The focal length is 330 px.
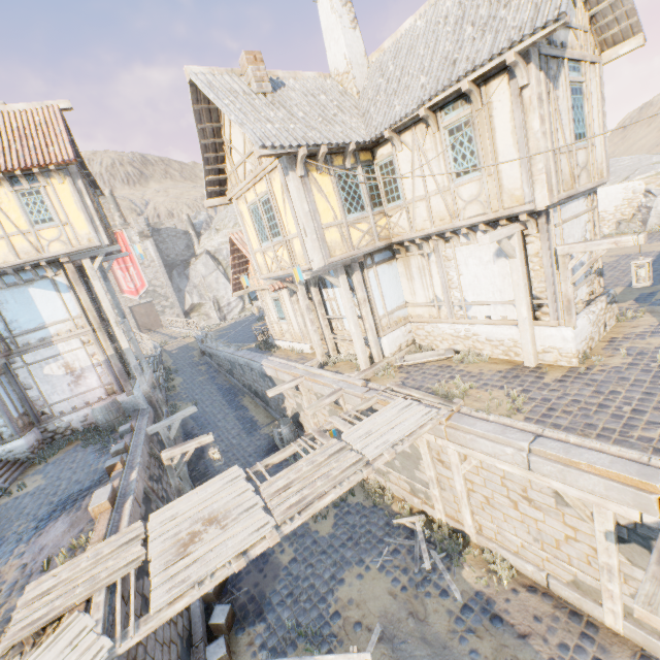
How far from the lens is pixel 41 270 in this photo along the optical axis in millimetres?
12734

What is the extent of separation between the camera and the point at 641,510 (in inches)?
189

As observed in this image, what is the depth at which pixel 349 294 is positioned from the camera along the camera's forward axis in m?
10.6

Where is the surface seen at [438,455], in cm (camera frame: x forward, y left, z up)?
(809, -267, -307)

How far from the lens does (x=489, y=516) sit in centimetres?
749

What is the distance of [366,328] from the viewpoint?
1123cm

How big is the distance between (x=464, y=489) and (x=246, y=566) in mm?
6444

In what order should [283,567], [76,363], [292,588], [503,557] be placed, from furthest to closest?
[76,363]
[283,567]
[292,588]
[503,557]

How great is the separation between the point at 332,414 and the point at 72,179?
13024 millimetres

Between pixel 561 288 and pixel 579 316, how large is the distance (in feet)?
4.08

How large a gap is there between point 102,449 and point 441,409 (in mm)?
11625

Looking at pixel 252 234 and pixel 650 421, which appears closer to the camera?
pixel 650 421

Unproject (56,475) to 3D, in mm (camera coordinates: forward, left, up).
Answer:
(10688, 8867, -4726)

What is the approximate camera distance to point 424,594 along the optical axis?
7.34 meters

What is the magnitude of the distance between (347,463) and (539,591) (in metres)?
4.75

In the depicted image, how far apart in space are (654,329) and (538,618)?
25.2 feet

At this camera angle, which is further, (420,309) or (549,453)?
(420,309)

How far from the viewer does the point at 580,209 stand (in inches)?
339

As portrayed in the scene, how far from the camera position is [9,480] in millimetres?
11102

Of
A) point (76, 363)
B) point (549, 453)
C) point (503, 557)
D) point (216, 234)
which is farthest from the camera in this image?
point (216, 234)

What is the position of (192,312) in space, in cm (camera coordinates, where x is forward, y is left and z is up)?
(4875, 2034, 251)

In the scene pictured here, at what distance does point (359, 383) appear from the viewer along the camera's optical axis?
33.7 feet

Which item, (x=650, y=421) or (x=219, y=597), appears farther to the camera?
(x=219, y=597)
